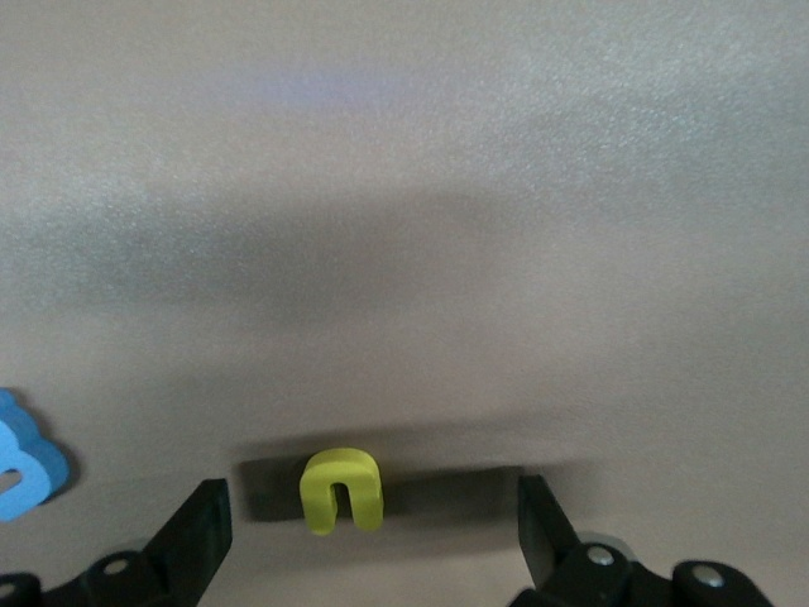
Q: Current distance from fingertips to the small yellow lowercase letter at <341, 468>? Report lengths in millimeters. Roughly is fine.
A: 28 mm
